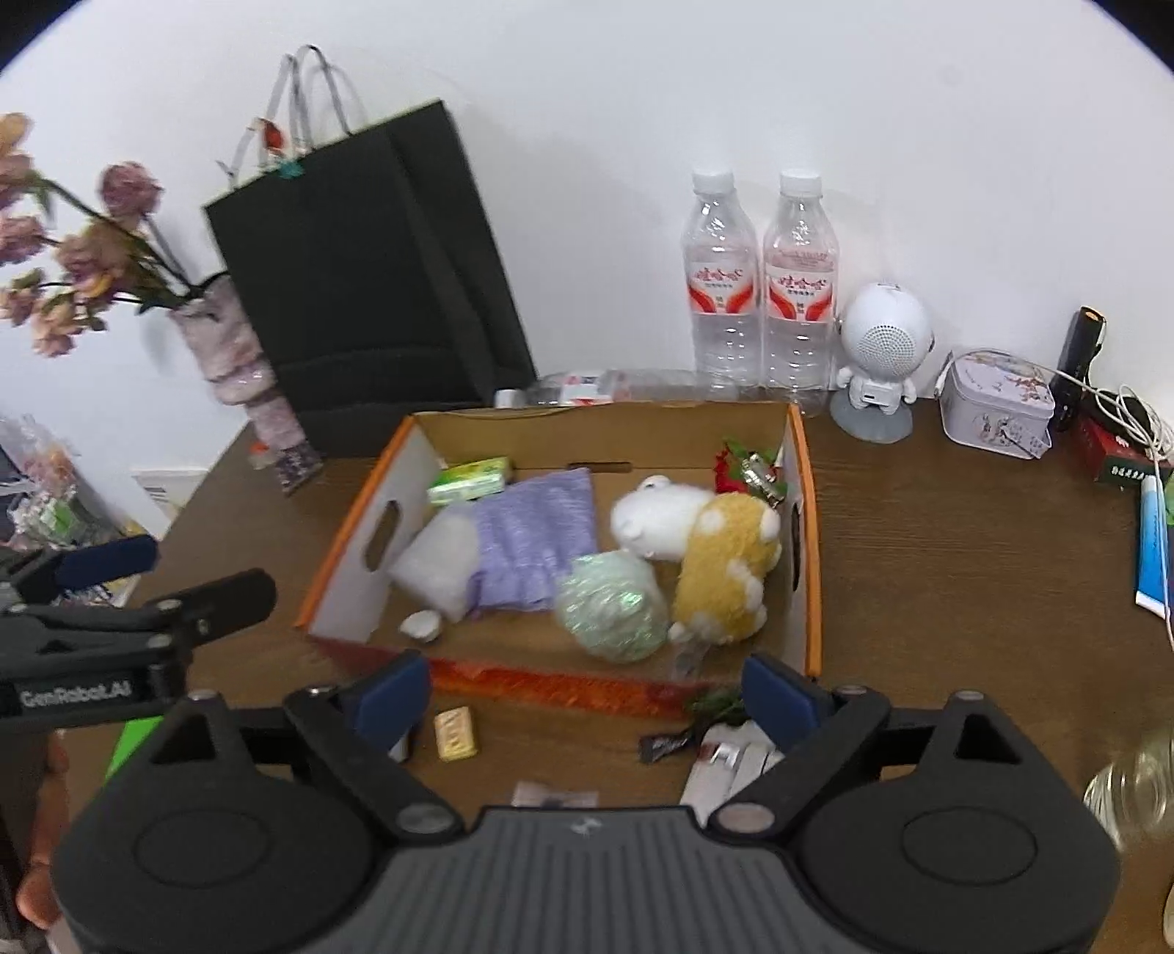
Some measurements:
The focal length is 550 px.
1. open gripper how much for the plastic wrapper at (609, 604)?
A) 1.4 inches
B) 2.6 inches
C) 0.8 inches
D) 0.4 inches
B) 2.6 inches
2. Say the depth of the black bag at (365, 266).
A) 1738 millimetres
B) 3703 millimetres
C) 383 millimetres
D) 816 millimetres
C) 383 millimetres
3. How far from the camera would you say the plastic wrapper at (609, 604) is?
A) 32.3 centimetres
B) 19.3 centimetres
A) 32.3 centimetres
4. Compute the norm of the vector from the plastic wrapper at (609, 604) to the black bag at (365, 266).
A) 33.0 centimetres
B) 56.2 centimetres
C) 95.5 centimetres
A) 33.0 centimetres
